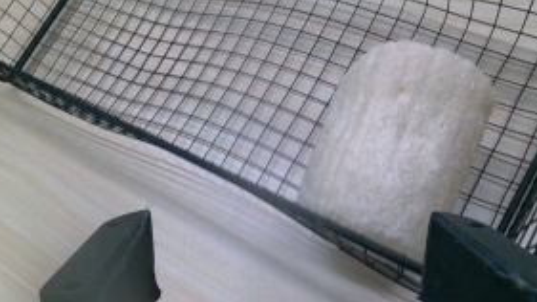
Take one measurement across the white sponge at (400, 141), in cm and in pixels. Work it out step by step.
Actual span: about 6.0 cm
Edges: (327, 109), (467, 171)
Span in the image = sqrt((467 - 327)^2 + (171 - 109)^2) = 153 px
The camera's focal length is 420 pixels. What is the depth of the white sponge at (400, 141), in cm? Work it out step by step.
Distance from the camera = focal length * actual span / span in the image = 420 * 6.0 / 153 = 16.5 cm
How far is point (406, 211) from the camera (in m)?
0.150
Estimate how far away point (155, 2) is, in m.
0.317
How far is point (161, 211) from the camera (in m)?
0.256
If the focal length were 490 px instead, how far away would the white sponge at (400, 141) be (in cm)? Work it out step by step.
Distance from the camera = focal length * actual span / span in the image = 490 * 6.0 / 153 = 19.2 cm
